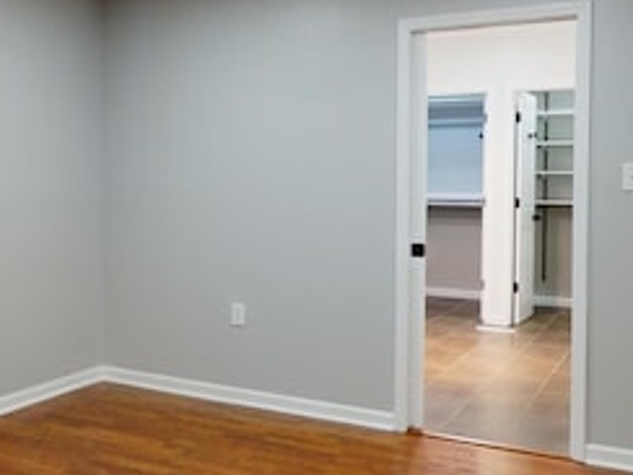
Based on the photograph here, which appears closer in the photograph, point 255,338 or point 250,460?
point 250,460

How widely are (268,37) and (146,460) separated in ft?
7.30

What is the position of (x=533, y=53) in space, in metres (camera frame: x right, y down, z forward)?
(1.68, -1.48, 7.48)

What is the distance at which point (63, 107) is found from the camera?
473 cm

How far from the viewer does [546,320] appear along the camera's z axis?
7935 mm

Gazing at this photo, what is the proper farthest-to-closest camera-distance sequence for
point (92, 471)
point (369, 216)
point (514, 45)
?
point (514, 45), point (369, 216), point (92, 471)

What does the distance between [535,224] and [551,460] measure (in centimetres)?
455

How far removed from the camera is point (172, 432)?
4247 millimetres

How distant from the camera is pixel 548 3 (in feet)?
13.4

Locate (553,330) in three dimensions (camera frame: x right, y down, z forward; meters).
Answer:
(1.80, 0.72, 7.48)

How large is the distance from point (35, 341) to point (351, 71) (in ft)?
7.17

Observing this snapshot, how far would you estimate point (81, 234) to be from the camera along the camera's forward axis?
4930mm

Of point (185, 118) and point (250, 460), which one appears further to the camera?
point (185, 118)

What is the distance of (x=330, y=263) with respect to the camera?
458 centimetres

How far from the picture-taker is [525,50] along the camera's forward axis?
748cm

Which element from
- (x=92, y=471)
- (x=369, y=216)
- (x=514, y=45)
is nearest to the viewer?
(x=92, y=471)

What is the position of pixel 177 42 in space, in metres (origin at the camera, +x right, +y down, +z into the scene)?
(-0.77, -1.09, 4.82)

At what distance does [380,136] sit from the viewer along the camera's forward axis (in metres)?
4.42

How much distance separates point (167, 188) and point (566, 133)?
190 inches

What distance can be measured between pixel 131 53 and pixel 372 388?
2280 mm

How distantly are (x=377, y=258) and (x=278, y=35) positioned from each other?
125 cm

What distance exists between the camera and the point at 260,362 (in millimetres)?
4771

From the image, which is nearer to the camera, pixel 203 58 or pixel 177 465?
pixel 177 465
